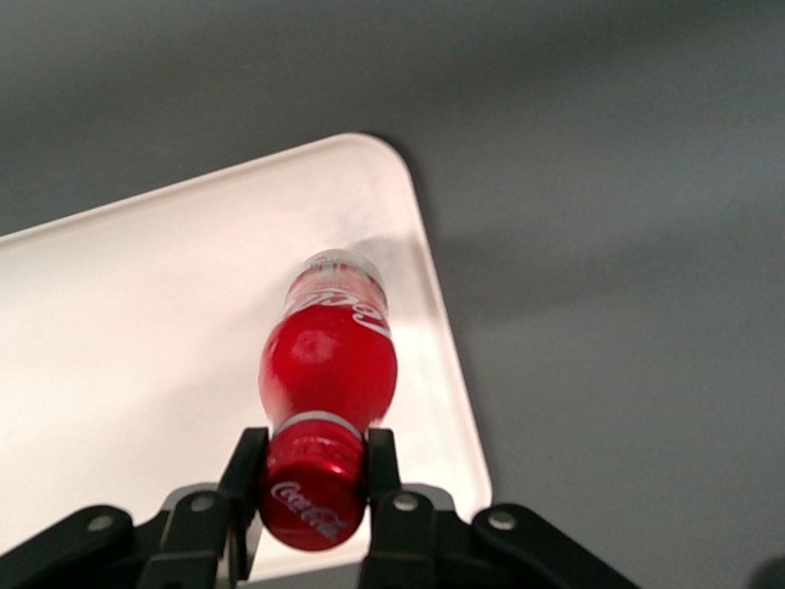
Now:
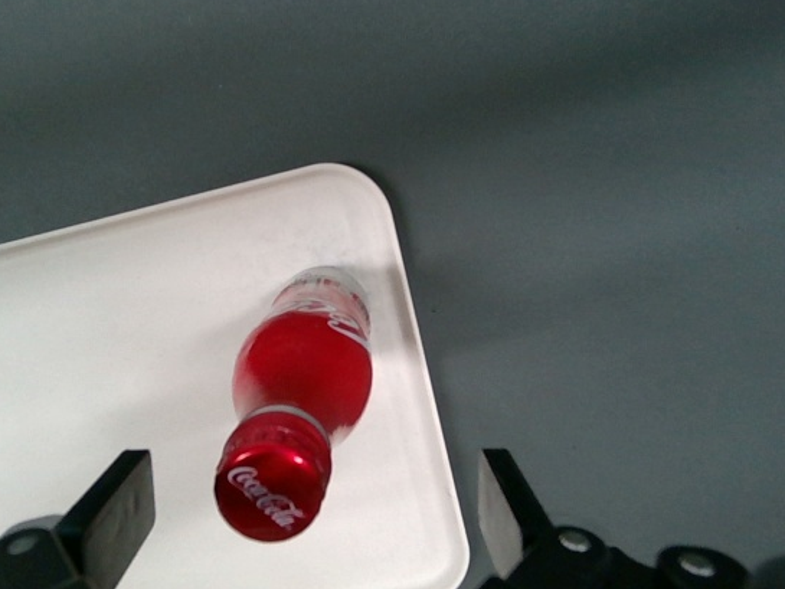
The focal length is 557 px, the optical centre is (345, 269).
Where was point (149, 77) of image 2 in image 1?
[181, 60]
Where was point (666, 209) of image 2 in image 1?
[679, 165]
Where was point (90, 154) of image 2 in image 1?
[131, 135]
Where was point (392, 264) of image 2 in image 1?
[413, 231]
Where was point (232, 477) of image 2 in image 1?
moved
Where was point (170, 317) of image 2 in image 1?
[210, 283]
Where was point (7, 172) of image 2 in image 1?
[59, 155]
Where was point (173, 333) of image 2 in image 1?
[213, 297]
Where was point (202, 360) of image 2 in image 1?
[240, 322]
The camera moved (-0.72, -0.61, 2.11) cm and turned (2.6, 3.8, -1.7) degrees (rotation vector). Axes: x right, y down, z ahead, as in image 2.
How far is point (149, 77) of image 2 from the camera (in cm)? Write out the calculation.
Same point in image 1: (181, 60)
Lens distortion: small
Corrected for the turn = (181, 60) rotated by (-2.6, -3.8, 1.7) degrees = (149, 79)
Shift in y = 79 - 77 = 2 px, too small to triangulate
Depth by eye: about 28.4 cm
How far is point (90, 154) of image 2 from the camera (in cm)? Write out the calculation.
Same point in image 1: (131, 135)
Lens distortion: small
Corrected for the turn = (131, 135) rotated by (-2.6, -3.8, 1.7) degrees = (94, 151)
Shift in x = 94 - 90 = 4 px, too small to triangulate
Depth by eye: about 29.0 cm
